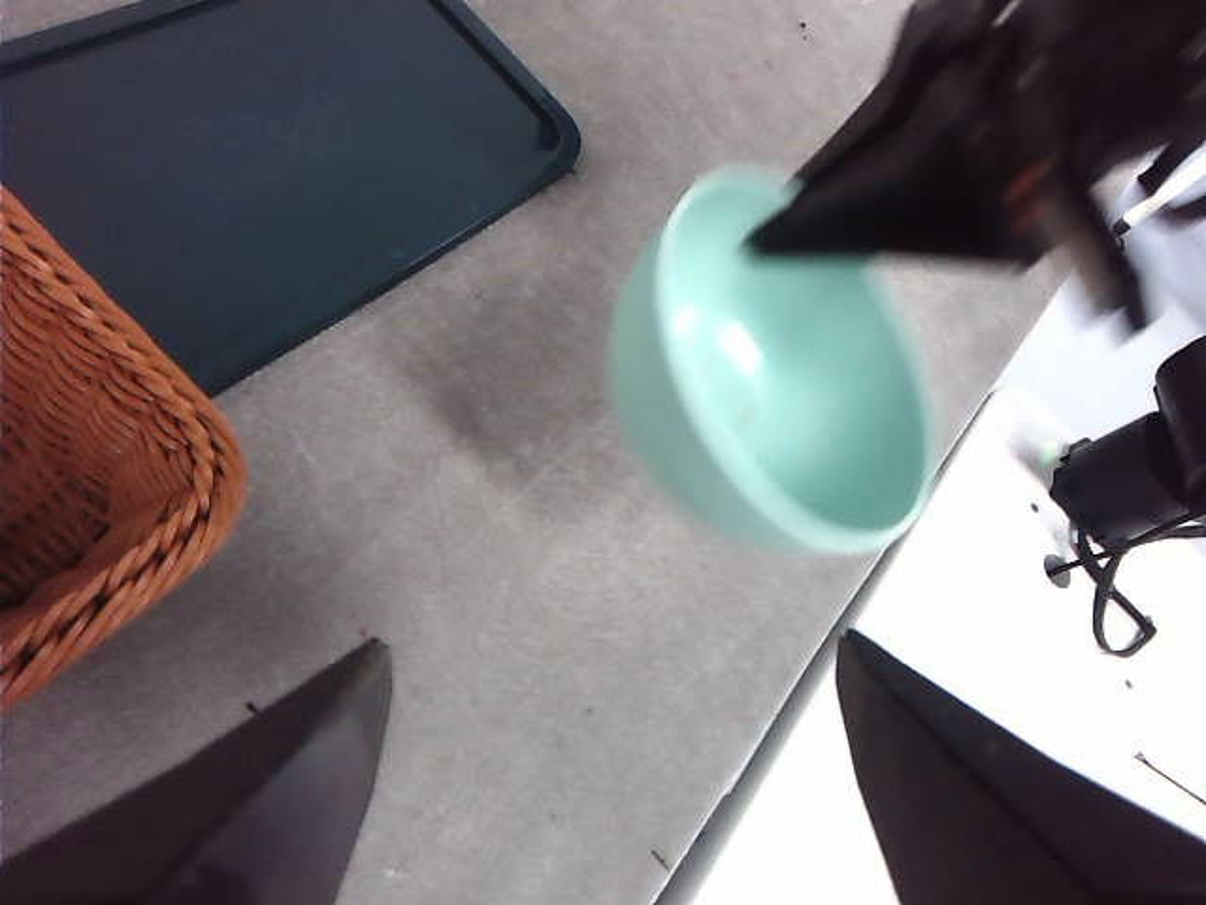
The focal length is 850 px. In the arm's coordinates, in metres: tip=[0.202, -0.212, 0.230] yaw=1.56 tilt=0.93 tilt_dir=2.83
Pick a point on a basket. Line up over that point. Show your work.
Basket: at (123, 472)
Where the gripper would land: (399, 826)
Error right in the picture ≈ -0.104 m
Error up in the picture ≈ 0.095 m
Picture right, in the arm's axes = (cos(yaw), sin(yaw)) = (cos(1.56), sin(1.56)) = (0.011, 1.000)
Picture up, in the arm's axes = (-sin(yaw), cos(yaw)) = (-1.000, 0.011)
Move = error right * picture right + error up * picture up = -0.104 * (0.011, 1.000) + 0.095 * (-1.000, 0.011) = (-0.096, -0.103) m
Goal = tip + move = (0.202, -0.212) + (-0.096, -0.103) = (0.106, -0.315) m
Distance to move = sqrt((-0.096)^2 + (-0.103)^2) = 0.141 m
Lined up before the move (within 0.02 m)? 0.141 >= 0.02, so no
